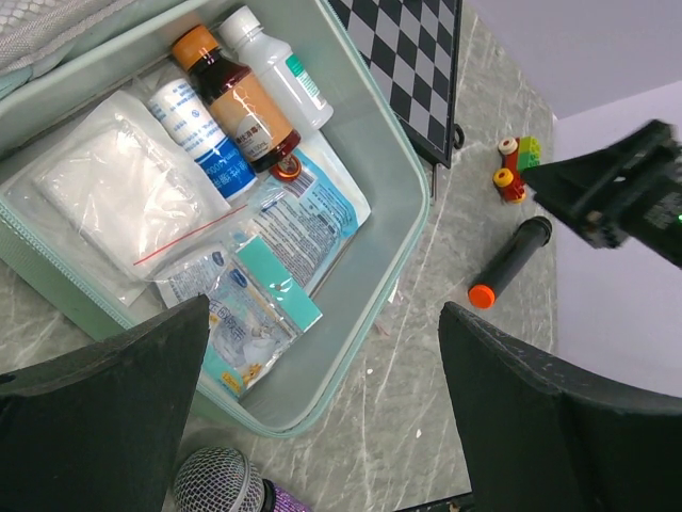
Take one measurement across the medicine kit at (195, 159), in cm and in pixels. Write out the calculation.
Physical size ~ 23.4 cm
Endpoints: (62, 63), (386, 298)
Size in the image = sqrt((386 - 62)**2 + (298 - 63)**2) = 400 px
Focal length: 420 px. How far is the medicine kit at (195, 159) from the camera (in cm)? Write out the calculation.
Distance from the camera = focal length * physical size / size in the image = 420 * 23.4 / 400 = 24.6 cm
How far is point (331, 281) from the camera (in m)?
0.360
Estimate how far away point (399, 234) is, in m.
0.355
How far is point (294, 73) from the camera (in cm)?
31.5
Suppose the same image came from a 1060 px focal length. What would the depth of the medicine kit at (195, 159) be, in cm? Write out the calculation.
Distance from the camera = focal length * physical size / size in the image = 1060 * 23.4 / 400 = 62.0 cm
